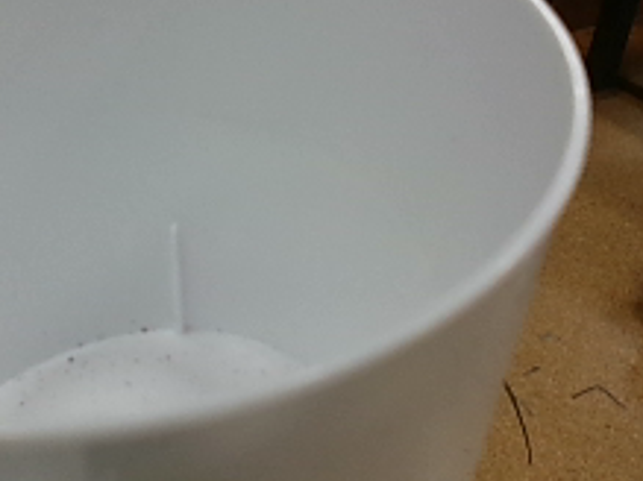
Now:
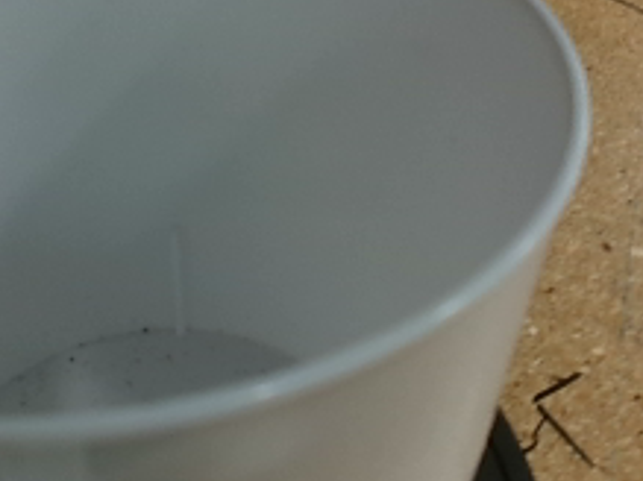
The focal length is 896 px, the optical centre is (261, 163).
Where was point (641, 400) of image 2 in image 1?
out of view
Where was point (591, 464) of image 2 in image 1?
out of view
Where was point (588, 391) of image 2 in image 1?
out of view
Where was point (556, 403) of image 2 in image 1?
out of view
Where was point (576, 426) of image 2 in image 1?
out of view
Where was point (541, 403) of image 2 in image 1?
out of view
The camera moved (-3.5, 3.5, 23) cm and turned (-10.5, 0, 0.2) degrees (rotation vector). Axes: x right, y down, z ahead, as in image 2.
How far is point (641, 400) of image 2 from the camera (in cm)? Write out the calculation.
Match in image 1: out of view, so can't triangulate
Depth by eye ≈ 19.6 cm
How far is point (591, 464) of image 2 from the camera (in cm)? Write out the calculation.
Match in image 1: out of view, so can't triangulate
Depth by eye ≈ 18.4 cm
